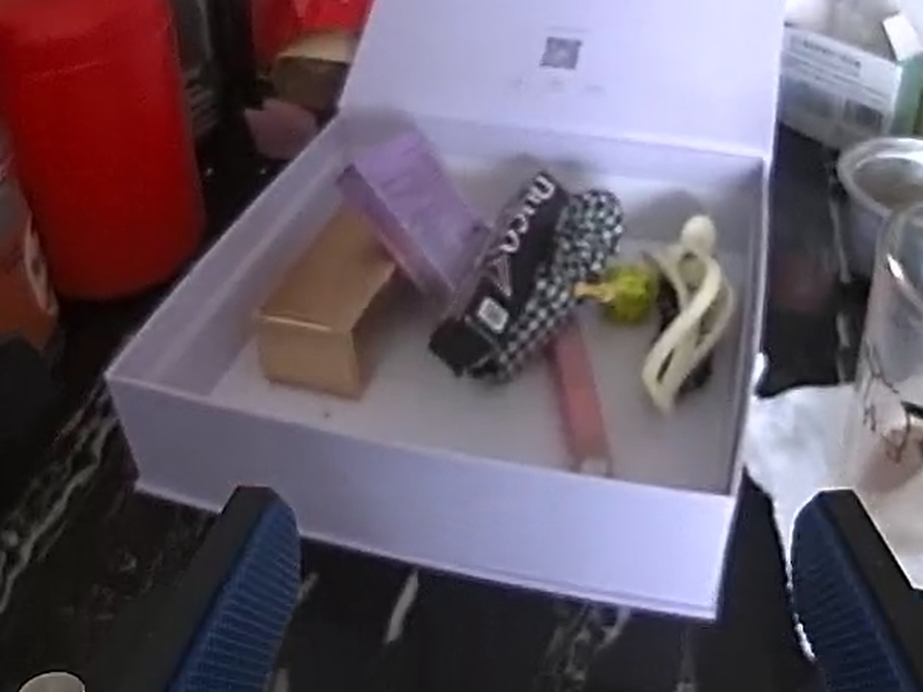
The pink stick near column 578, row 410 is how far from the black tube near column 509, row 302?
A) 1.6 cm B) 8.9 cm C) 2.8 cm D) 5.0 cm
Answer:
D)
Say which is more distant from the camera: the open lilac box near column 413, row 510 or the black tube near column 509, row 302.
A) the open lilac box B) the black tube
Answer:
B)
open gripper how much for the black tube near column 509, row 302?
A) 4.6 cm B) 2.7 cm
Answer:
A)
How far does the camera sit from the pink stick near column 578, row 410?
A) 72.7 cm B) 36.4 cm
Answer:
B)
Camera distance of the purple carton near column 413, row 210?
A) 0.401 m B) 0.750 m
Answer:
A)
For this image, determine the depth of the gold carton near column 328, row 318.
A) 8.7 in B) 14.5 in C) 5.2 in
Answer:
B)
